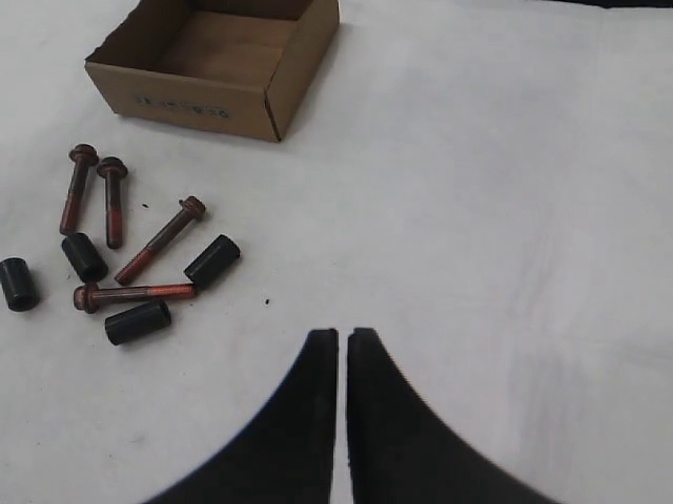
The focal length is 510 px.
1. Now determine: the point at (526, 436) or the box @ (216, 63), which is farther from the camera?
the box @ (216, 63)
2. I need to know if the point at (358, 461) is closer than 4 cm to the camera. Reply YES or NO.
NO
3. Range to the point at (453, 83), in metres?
approximately 0.398 m
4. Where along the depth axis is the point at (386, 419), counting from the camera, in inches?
approximately 3.1 in
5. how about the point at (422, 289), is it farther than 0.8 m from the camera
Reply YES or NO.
NO
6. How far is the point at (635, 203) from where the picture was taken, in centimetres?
approximately 32.3 cm
